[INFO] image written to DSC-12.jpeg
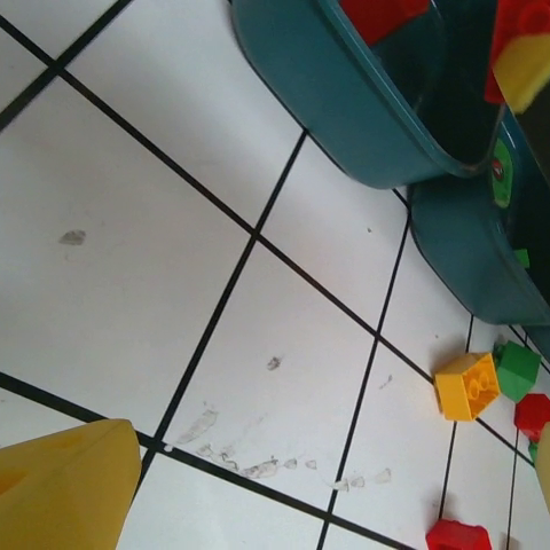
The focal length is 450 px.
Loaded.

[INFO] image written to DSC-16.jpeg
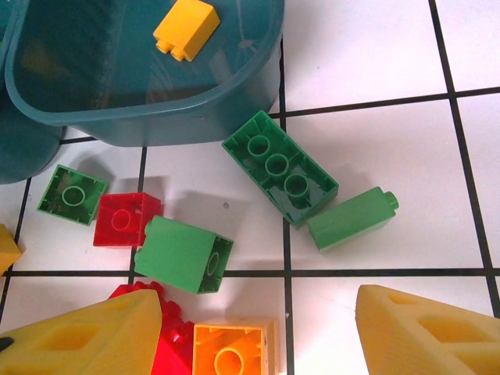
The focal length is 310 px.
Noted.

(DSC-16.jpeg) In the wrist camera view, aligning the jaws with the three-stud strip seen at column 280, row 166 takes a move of 1.5 centimetres to the right and 0.6 centimetres up.
